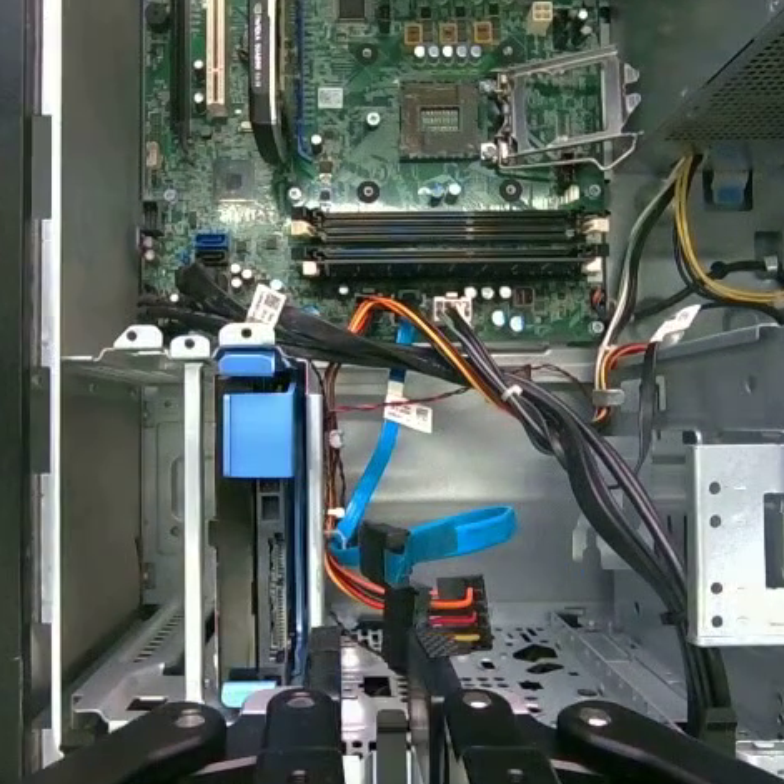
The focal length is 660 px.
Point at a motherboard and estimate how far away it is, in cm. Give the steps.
Position in the image: (347, 147)
Edge pixels: (143, 164), (604, 171)
Span in pixels = sqrt((604 - 143)^2 + (171 - 164)^2) = 461 px
Physical span ≈ 24.2 cm
Depth = focal length * physical span / span in pixels = 660 * 24.2 / 461 = 34.6 cm
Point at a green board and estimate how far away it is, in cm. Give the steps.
Position in the image: (355, 72)
Edge pixels: (143, 169), (598, 169)
Span in pixels = 598 - 143 = 455 px
Physical span ≈ 23.9 cm
Depth = focal length * physical span / span in pixels = 660 * 23.9 / 455 = 34.7 cm
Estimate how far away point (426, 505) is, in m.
0.361
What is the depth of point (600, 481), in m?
0.247
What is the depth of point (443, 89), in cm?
34.7
